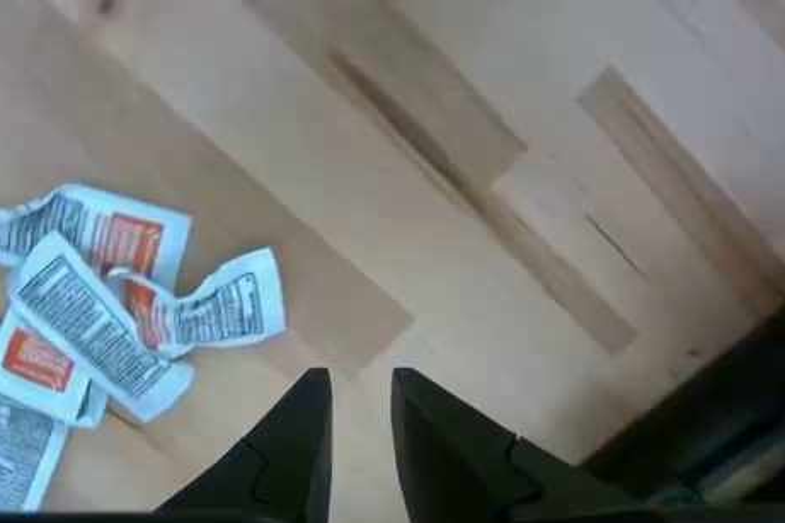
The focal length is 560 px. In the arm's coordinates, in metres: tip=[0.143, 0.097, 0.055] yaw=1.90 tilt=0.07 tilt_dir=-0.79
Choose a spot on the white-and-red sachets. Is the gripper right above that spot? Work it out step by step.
White-and-red sachets: pixel (85, 341)
Spot straight below the gripper: (369, 285)
Offset right in the image ~ -0.090 m
Offset up in the image ~ -0.019 m
Image right, in the arm's axes = (cos(yaw), sin(yaw)) = (cos(1.90), sin(1.90)) = (-0.323, 0.946)
Image up, in the arm's axes = (-sin(yaw), cos(yaw)) = (-0.946, -0.323)
Move = offset right * image right + offset up * image up = -0.090 * (-0.323, 0.946) + (-0.019) * (-0.946, -0.323) = (0.047, -0.079) m
Goal = tip + move = (0.143, 0.097) + (0.047, -0.079) = (0.190, 0.018) m
Length of the move = sqrt(0.047**2 + (-0.079)**2) = 0.092 m
Lined up (within 0.02 m)? 0.092 >= 0.02, so no
